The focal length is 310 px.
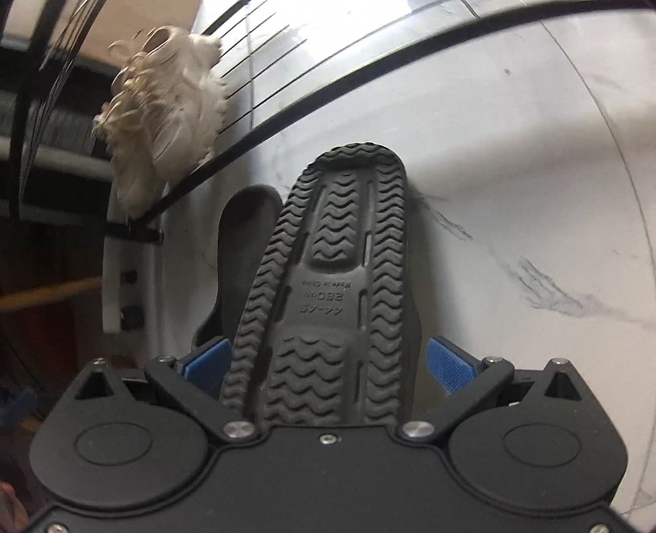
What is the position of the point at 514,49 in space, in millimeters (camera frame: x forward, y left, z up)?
(163, -147, 179)

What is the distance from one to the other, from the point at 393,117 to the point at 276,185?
0.128m

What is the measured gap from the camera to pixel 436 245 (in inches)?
7.70

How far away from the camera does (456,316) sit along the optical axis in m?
0.183

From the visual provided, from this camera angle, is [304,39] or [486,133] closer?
[486,133]

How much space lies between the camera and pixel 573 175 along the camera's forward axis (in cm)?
14.4

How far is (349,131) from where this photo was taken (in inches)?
9.54

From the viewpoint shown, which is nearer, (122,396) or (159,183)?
(122,396)

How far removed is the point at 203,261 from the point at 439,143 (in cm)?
28.3

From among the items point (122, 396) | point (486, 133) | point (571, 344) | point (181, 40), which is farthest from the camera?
point (181, 40)

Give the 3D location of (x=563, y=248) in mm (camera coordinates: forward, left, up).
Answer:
(148, -142, 15)

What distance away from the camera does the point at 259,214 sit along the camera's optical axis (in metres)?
0.263

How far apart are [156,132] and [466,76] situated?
29.2cm

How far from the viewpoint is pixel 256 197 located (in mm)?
267

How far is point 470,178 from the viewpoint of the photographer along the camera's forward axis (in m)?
0.185

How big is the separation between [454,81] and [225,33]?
0.414m

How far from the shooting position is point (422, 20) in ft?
0.677

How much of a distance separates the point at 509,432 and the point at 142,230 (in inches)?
18.05

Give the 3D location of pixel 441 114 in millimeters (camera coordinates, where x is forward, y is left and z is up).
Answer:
(198, -83, 119)

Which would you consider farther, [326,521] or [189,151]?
[189,151]

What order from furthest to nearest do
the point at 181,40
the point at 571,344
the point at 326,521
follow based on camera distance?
1. the point at 181,40
2. the point at 571,344
3. the point at 326,521

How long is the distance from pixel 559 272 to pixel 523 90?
13.4 centimetres

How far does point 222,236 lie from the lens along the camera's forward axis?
0.293 m
